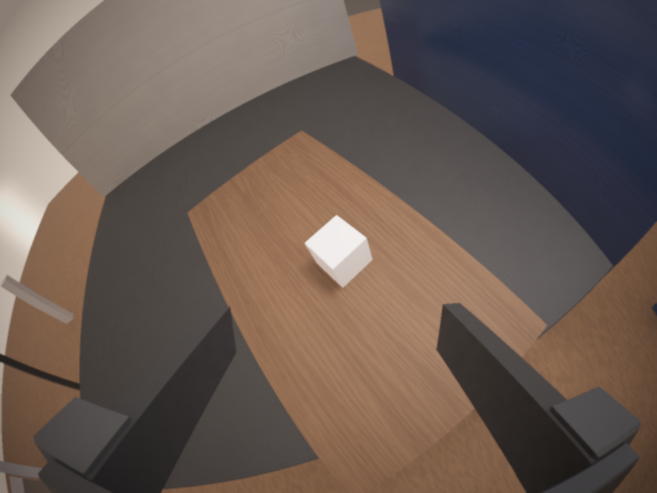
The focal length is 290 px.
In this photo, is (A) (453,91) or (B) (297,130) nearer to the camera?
(B) (297,130)

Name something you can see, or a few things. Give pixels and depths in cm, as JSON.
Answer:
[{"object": "block", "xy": [339, 250], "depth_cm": 35.8}]

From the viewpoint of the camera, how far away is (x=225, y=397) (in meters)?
0.350

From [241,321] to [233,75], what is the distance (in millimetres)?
735

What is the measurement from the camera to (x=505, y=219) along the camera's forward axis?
1.242 ft

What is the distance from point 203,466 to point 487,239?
527mm

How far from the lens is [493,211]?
1.286 feet

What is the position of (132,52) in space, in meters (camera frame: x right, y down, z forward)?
(-0.552, -0.547, 0.542)

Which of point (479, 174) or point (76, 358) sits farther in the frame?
point (76, 358)

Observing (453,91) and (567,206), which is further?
(453,91)

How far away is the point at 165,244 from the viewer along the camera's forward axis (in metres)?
0.557

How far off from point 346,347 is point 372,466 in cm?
15.6

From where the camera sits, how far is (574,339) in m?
0.796

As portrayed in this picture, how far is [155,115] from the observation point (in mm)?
719

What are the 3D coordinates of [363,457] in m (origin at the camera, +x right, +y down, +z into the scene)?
(0.041, 0.245, 0.268)

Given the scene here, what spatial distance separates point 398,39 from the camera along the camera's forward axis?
2.508 feet

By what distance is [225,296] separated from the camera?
440 millimetres

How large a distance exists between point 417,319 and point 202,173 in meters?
0.603
